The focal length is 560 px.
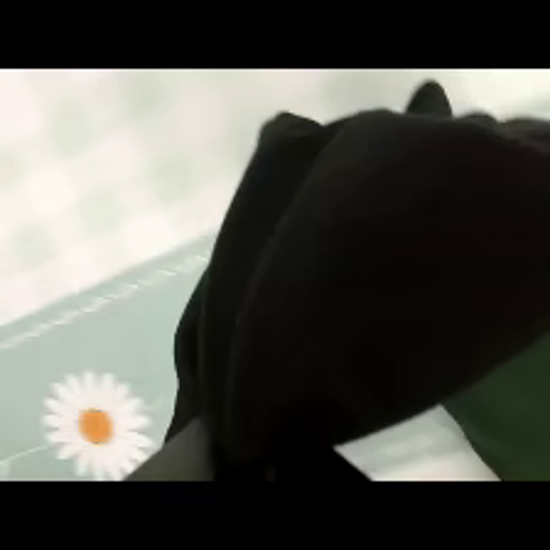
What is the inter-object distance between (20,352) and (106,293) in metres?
0.124

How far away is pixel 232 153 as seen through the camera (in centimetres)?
49.6

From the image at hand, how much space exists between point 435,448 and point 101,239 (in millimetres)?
366

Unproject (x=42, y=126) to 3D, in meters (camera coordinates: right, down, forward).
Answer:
(-0.186, -0.170, 0.535)

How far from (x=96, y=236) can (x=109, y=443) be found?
21.6 centimetres

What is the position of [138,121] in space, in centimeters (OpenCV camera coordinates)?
(-9.1, -16.7, 51.1)

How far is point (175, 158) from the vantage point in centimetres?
51.0

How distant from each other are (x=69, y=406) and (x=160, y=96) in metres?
0.325

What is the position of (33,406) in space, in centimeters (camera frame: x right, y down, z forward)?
(-22.1, 10.9, 60.6)

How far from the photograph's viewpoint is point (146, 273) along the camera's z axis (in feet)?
1.770

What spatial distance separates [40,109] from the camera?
532 millimetres

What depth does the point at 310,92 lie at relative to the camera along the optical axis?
0.468m

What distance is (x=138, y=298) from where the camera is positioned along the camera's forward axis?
0.545m

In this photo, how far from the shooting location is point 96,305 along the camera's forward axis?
0.560 m

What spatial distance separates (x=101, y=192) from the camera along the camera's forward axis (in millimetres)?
535

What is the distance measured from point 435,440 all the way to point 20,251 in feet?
1.440

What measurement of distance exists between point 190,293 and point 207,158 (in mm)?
125

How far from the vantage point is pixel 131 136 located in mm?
516
